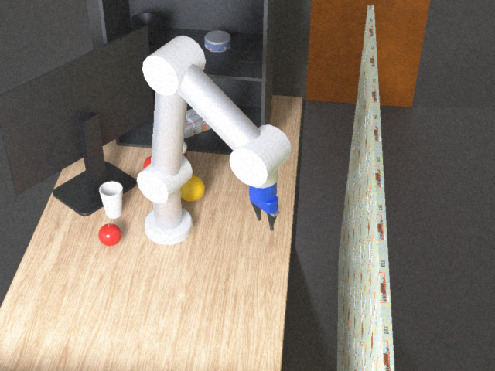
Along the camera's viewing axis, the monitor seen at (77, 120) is 221 cm out.
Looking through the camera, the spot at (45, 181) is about 365 cm away.
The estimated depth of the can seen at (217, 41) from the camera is 244 cm.
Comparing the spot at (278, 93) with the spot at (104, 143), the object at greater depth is the spot at (278, 93).
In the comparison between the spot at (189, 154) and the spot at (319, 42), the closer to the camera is the spot at (189, 154).
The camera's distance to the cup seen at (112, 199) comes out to 225 cm.
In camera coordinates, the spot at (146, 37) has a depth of 228 cm.
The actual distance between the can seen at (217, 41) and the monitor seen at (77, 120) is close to 53 cm.
